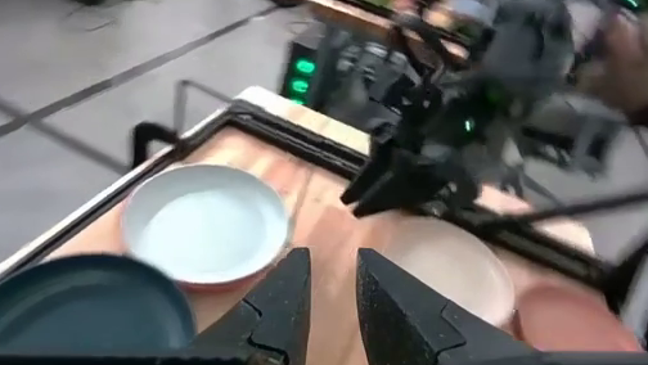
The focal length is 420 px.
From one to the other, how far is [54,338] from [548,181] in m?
2.835

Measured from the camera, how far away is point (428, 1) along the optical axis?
66.23 inches

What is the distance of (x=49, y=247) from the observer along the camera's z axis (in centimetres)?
46.6

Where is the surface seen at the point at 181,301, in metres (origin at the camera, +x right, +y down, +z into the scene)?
(-0.138, 0.116, 0.393)

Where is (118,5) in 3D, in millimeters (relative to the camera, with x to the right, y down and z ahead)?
(-1665, -1435, 3304)

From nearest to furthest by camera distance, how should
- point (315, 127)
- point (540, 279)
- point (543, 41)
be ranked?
point (543, 41) < point (540, 279) < point (315, 127)

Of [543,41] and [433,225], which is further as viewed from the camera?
[433,225]

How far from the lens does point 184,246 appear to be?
48.0 cm

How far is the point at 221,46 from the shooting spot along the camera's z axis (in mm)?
3225

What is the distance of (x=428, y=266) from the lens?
0.656 metres

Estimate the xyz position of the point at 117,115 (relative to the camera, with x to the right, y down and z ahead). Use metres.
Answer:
(-1.123, -0.367, 2.204)

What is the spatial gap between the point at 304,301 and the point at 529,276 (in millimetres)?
726

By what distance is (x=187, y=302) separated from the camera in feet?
1.280

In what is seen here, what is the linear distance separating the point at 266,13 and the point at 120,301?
405.9 cm

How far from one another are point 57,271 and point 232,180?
243mm

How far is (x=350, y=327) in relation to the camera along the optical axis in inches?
20.99

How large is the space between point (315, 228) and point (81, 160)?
65.01 inches

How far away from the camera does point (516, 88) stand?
0.339 m

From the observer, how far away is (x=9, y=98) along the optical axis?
206.5 centimetres

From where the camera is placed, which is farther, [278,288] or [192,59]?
[192,59]

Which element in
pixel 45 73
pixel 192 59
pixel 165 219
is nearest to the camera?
pixel 165 219

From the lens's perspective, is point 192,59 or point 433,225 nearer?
point 433,225

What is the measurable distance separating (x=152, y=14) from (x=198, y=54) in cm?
71.4
